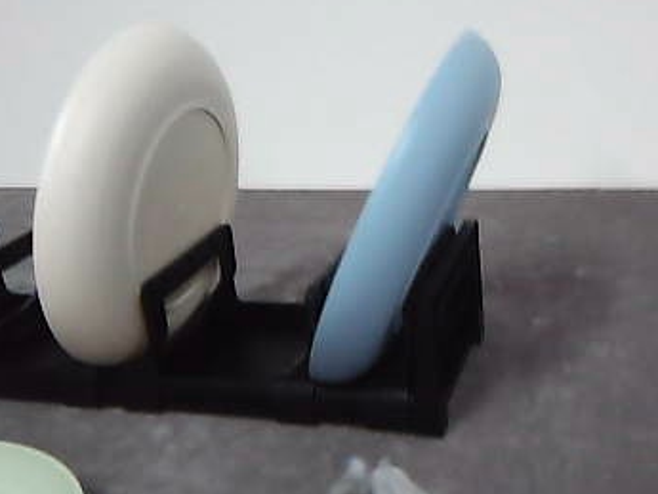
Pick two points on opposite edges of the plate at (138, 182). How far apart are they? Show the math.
Actual size ~ 18.3 cm
Edges: (91, 364), (180, 30)
Size in pixels = sqrt((180 - 91)**2 + (364 - 30)**2) = 346 px
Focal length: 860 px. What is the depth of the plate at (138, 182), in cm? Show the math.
Depth = focal length * actual size / size in pixels = 860 * 18.3 / 346 = 45.5 cm
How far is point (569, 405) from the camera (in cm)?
45.4
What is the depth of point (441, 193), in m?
0.382
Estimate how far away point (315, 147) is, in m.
0.825
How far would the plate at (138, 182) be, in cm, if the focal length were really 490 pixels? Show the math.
Depth = focal length * actual size / size in pixels = 490 * 18.3 / 346 = 25.9 cm
